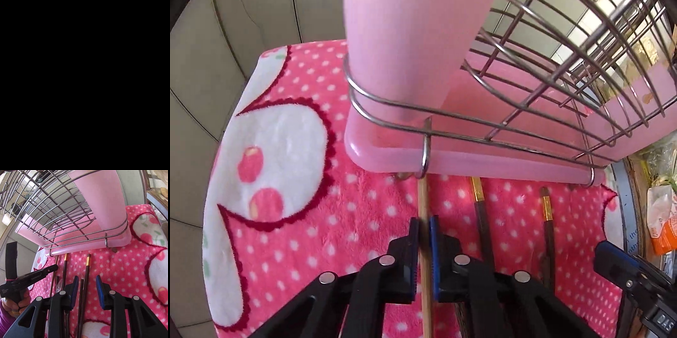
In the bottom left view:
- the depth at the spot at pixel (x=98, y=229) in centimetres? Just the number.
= 16.8
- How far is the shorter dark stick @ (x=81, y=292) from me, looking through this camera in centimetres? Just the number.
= 16.1
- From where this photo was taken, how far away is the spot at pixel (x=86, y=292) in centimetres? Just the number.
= 15.9
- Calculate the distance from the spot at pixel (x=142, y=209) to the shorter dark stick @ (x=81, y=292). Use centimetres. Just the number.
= 28.6
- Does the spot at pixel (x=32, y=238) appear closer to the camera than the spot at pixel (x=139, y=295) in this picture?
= No
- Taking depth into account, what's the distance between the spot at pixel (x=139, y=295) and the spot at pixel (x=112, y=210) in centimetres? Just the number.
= 14.9
